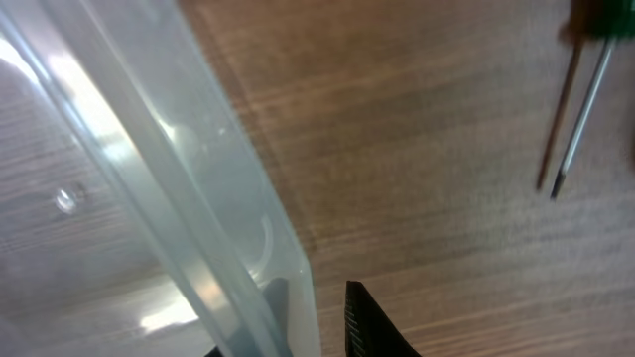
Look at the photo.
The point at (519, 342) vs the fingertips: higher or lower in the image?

Lower.

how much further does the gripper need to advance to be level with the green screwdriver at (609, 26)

About 2.7 inches.

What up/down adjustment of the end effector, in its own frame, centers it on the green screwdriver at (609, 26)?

Up: 2.9 inches.

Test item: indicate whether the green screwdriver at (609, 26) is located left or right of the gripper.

Right.

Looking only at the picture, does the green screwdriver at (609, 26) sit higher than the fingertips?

Yes.

